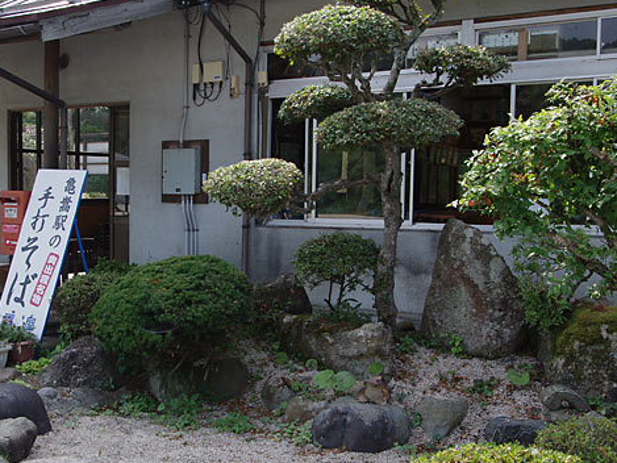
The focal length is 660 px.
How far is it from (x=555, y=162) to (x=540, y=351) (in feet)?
9.55

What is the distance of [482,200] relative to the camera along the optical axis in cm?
358

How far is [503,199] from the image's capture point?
11.5 ft

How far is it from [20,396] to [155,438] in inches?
41.3

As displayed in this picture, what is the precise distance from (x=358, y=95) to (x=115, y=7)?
123 inches

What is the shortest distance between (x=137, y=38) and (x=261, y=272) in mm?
3746

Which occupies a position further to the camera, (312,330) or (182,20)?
(182,20)

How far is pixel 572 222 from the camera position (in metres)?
3.60

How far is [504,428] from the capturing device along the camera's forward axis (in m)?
4.33

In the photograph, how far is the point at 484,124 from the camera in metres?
9.97

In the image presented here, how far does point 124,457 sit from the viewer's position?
4.31 metres

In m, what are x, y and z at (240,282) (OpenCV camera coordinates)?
(-0.61, 0.45, 5.81)

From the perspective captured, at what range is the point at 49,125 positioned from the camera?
7.46 metres

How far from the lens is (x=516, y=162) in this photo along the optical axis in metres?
3.32

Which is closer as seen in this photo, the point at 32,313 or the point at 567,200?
the point at 567,200

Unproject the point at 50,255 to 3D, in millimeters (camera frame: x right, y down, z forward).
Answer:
(-2635, 248, 6514)

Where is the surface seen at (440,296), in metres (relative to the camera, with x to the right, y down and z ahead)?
(1.21, 0.60, 6.17)

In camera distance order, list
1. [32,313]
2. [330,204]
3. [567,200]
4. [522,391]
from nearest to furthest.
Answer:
[567,200] → [522,391] → [32,313] → [330,204]

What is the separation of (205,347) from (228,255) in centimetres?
276

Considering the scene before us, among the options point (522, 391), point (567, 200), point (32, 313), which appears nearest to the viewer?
point (567, 200)

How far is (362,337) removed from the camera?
225 inches

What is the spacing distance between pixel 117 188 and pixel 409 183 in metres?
4.99

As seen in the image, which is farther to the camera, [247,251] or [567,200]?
[247,251]
